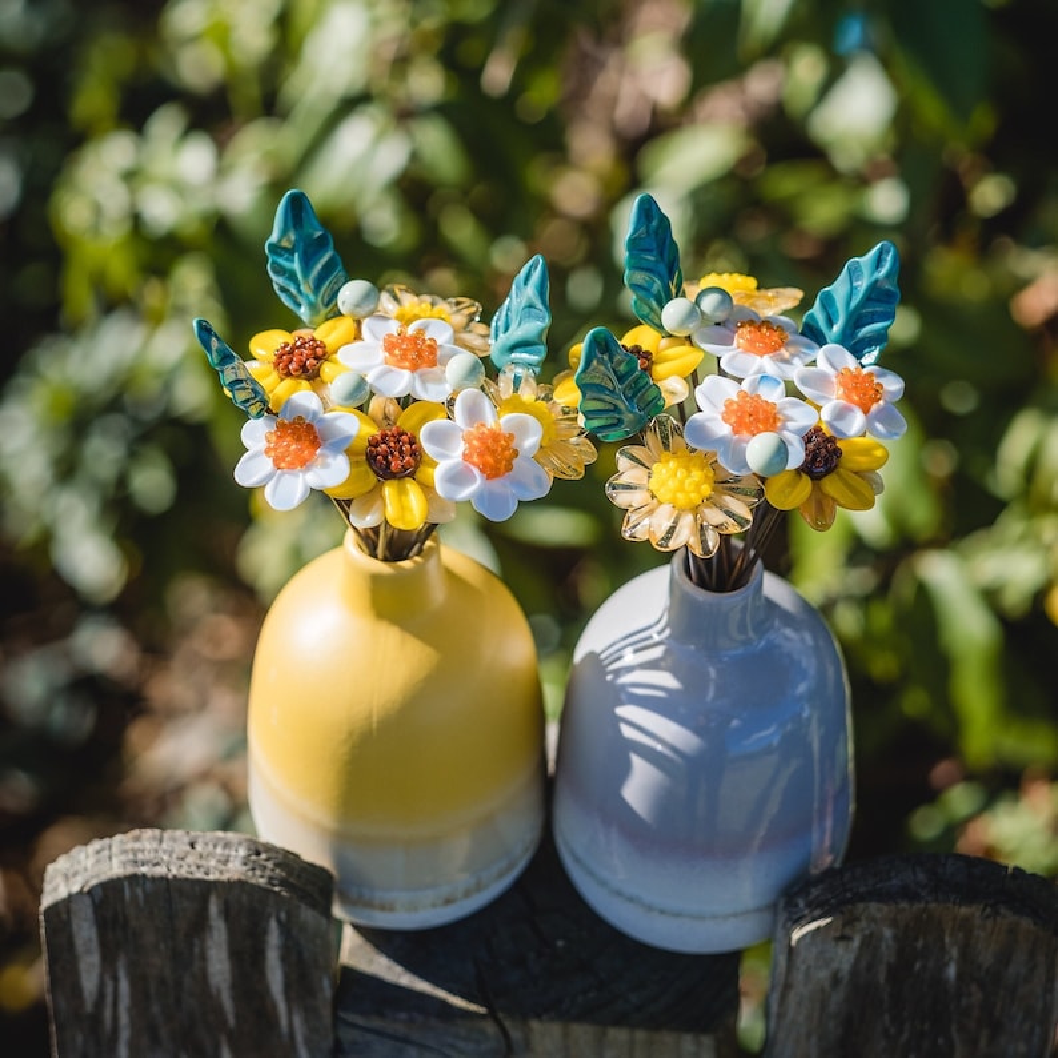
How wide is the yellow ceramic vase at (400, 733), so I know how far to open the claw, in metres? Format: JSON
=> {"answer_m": 0.084}
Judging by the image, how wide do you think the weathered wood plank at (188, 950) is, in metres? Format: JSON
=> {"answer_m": 0.085}
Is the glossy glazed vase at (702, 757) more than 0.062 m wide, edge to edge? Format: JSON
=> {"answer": true}
